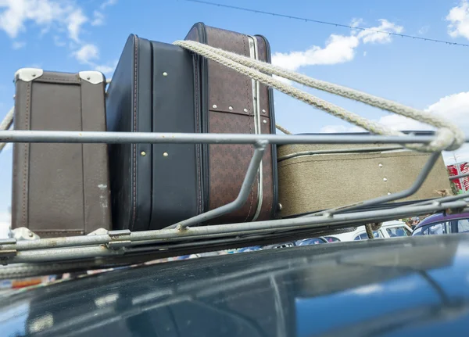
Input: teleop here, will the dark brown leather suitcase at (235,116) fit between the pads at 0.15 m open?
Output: No
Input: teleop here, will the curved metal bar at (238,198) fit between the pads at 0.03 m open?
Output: Yes
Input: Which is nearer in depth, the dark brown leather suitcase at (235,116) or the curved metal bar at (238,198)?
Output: The curved metal bar
